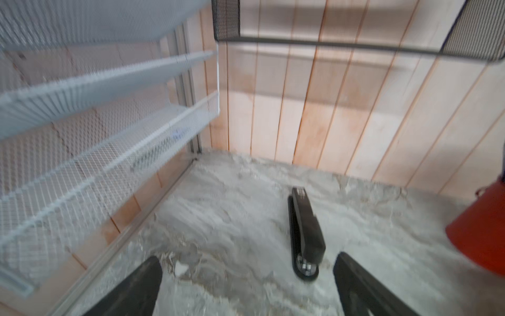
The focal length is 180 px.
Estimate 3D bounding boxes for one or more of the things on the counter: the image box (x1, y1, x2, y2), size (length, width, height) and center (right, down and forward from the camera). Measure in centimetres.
1. black stapler: [288, 187, 326, 281]; [13.4, 3.4, 5.9]; [8.1, 10.3, 29.1] cm

